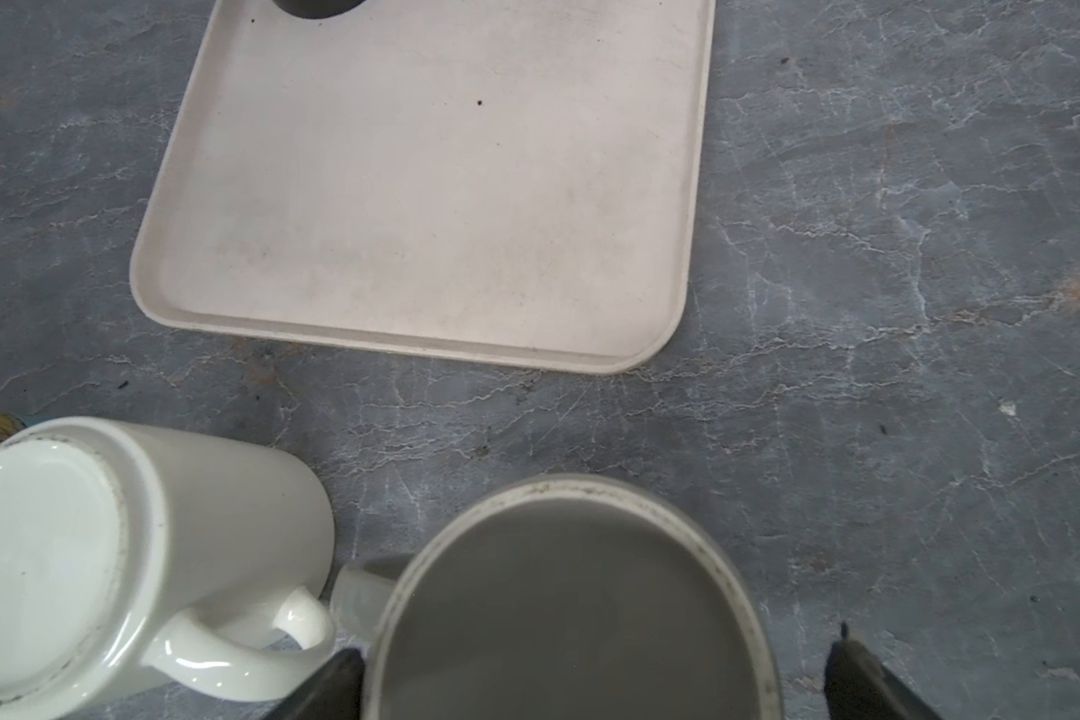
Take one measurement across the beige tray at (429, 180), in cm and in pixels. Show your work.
True size ≈ 26.9 cm
Opposite edges: (173, 132), (695, 185)
Apparent size = √((695 - 173)² + (185 - 132)²) = 525 px
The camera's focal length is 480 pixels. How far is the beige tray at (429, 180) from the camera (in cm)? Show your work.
Depth = focal length · true size / apparent size = 480 · 26.9 / 525 = 24.6 cm
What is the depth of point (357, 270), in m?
0.23
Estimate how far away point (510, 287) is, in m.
0.22
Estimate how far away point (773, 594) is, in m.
0.19
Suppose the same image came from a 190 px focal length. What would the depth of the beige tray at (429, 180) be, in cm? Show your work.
Depth = focal length · true size / apparent size = 190 · 26.9 / 525 = 9.7 cm
